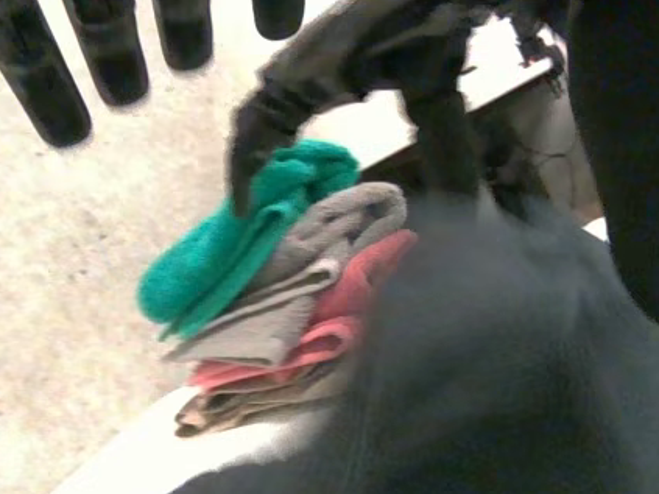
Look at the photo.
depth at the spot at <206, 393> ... 55.3 cm
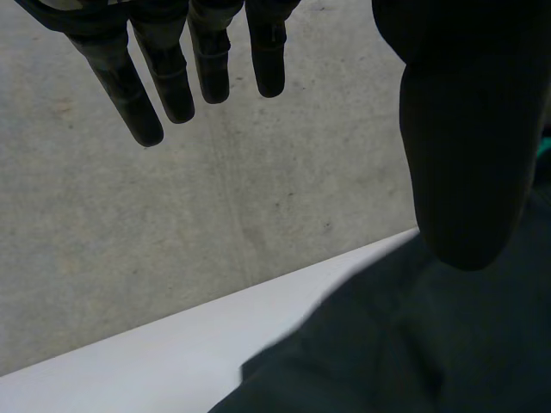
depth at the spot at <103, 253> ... 59.8 cm
